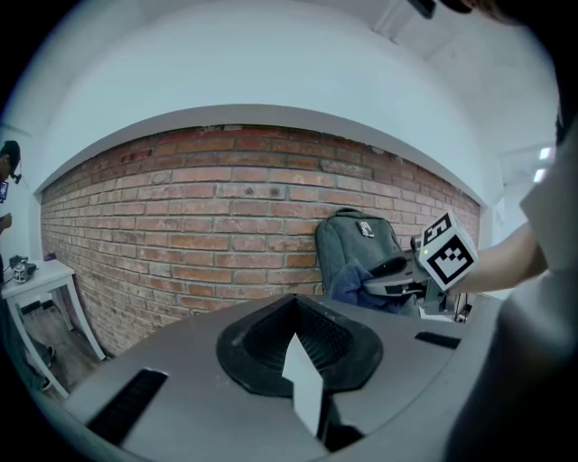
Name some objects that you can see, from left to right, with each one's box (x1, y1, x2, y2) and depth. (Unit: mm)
dark green backpack: [315, 208, 401, 294], 343 mm
blue cloth: [330, 262, 419, 317], 222 mm

